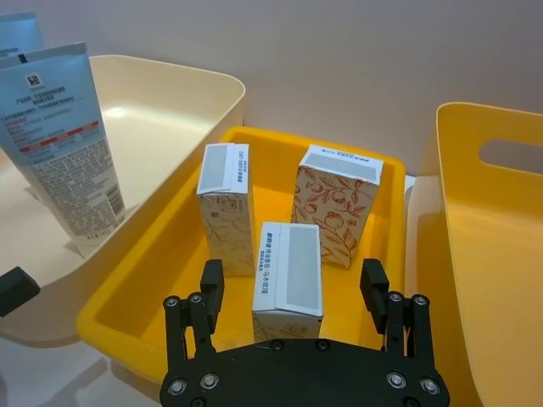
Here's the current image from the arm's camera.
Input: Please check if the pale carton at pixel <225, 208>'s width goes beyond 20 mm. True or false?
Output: True
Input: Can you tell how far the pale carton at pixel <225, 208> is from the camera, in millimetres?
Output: 229
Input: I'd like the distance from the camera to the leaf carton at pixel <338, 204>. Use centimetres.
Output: 26.0
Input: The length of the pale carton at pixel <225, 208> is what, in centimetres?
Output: 10.0
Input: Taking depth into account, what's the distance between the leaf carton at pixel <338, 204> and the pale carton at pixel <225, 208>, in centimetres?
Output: 8.9
